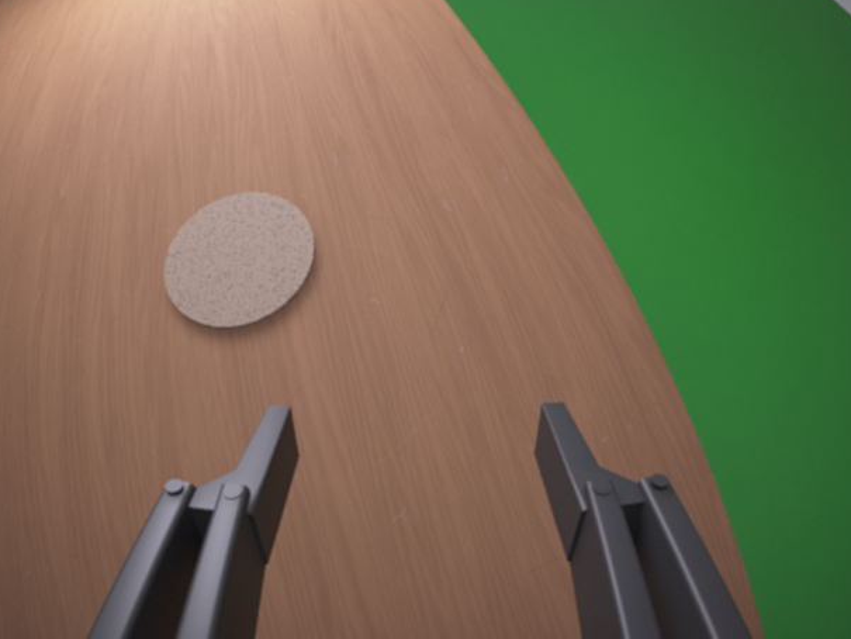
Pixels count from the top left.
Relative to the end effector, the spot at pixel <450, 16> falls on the right.
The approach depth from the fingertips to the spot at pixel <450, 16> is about 406 mm.
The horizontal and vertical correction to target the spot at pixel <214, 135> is 160 mm left and 75 mm up.
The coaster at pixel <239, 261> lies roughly 204 mm from the fingertips.
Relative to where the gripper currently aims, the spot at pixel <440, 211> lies 18 mm right and 21 mm up.
